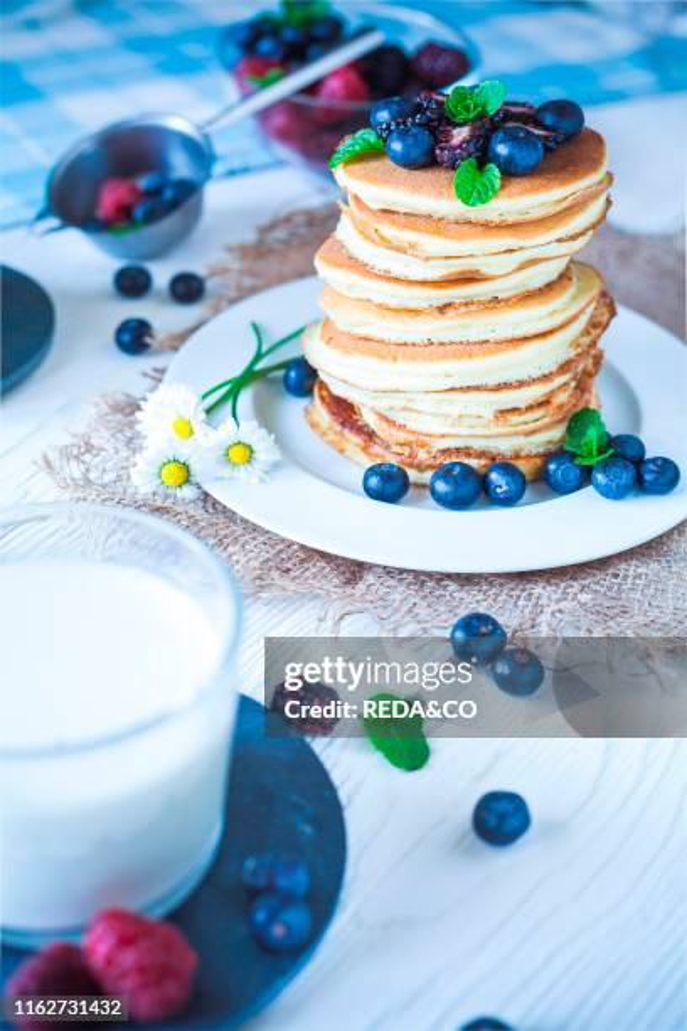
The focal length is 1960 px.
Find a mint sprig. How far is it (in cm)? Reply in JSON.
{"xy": [398, 737], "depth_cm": 51.5}
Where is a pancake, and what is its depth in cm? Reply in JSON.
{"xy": [452, 357], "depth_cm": 58.8}
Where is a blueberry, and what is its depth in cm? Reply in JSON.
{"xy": [275, 875], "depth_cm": 45.5}
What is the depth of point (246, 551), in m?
0.583
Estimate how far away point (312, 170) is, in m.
0.799
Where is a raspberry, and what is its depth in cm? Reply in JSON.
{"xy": [142, 962], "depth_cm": 42.2}
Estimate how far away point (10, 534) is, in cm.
46.6
